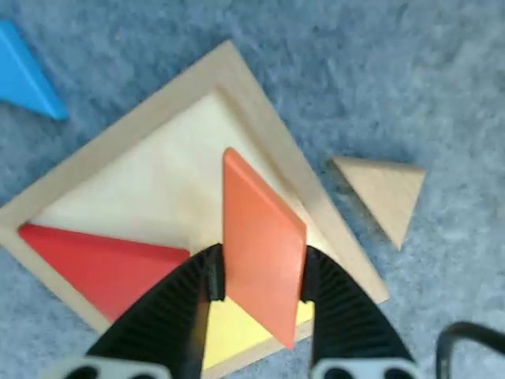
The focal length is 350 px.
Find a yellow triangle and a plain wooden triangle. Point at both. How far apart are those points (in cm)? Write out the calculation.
Yellow triangle: pixel (237, 335), depth: about 16.0 cm
Plain wooden triangle: pixel (383, 194), depth: about 13.3 cm
Offset across the image: about 8.5 cm
Depth offset = 16.0 - 13.3 = 2.7 cm
Straight-line distance = sqrt(offset across the image^2 + depth offset^2) = sqrt(8.5^2 + 2.7^2) = 8.9 cm
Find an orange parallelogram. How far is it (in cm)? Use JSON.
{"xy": [261, 245], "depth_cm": 11.0}
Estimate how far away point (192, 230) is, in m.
0.147
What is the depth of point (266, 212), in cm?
10.3
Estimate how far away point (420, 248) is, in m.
0.152
